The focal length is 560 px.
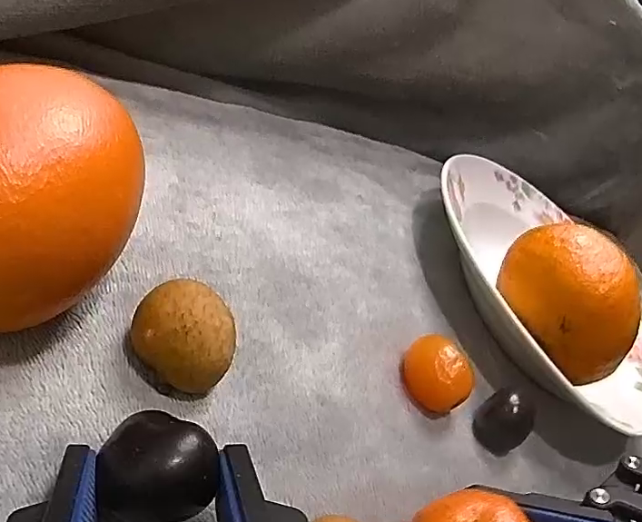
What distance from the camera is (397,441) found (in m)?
0.177

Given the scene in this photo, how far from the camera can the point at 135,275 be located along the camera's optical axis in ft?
0.531

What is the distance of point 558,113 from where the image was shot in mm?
397

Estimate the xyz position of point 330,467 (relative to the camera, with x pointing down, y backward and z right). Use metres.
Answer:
(0.059, -0.155, 0.005)

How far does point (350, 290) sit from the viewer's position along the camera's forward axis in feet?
0.708

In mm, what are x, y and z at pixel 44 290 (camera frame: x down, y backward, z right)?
(6, -111, -60)

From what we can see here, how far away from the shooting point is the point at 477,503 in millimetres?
136

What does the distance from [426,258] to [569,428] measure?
110mm

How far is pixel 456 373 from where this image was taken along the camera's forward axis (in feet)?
0.629

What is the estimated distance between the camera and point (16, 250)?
0.101 metres

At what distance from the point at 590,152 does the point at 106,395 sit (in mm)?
447

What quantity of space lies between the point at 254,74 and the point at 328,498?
0.216 m

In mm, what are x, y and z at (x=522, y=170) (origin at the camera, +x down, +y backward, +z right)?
(-73, -426, 165)

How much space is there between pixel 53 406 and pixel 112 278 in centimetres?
4.7

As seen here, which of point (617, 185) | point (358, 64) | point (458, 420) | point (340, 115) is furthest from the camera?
point (617, 185)

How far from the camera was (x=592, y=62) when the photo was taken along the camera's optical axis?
0.361 meters

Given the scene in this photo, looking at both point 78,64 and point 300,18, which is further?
point 300,18

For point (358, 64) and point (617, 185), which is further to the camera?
point (617, 185)

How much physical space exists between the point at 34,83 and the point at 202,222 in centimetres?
9.0

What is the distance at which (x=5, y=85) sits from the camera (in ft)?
0.355

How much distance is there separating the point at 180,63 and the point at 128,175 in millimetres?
156

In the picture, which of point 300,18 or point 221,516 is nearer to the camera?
point 221,516

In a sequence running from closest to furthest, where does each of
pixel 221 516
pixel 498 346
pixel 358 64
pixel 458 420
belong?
pixel 221 516 < pixel 458 420 < pixel 498 346 < pixel 358 64
